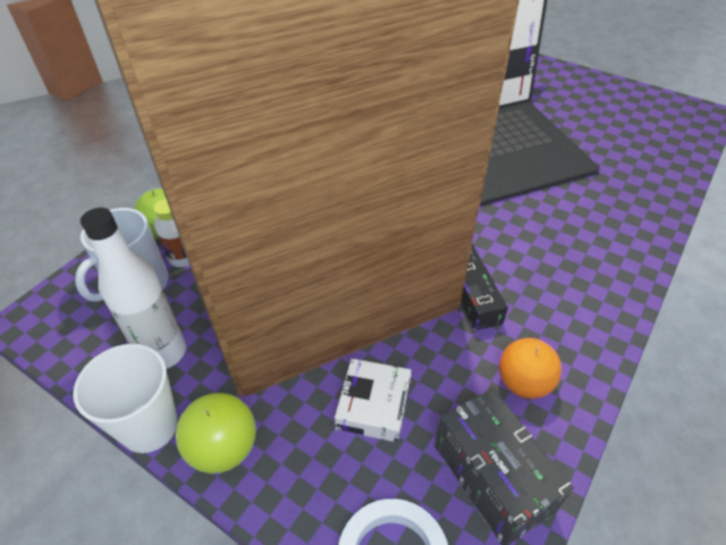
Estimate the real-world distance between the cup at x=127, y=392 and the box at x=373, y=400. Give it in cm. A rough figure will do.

28 cm

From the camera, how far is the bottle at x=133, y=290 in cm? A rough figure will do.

59 cm

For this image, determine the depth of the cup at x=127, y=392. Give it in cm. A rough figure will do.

64 cm

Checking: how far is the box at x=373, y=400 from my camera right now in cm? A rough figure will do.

63 cm

